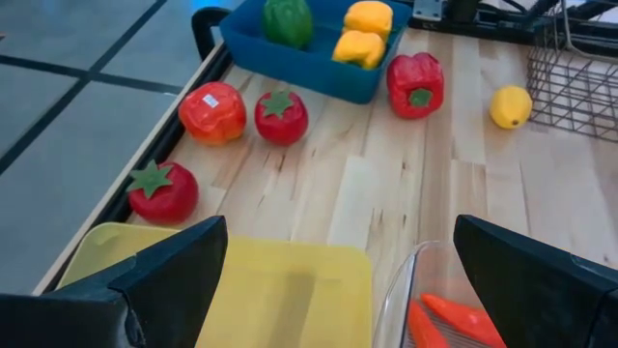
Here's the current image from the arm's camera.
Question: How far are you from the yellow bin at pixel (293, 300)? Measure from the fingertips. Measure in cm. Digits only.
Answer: 22.6

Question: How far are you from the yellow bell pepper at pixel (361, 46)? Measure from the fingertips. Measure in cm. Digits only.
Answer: 37.9

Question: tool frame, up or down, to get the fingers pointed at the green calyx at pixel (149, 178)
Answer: down

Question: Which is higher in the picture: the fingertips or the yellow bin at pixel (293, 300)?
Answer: the fingertips

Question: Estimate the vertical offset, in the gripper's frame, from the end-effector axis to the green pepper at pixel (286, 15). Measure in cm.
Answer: up: 12.3

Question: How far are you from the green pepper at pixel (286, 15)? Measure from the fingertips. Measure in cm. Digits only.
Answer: 44.7

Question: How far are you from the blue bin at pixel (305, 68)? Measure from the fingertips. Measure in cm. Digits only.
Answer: 37.2

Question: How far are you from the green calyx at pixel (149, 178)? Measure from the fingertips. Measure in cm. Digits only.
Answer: 26.8

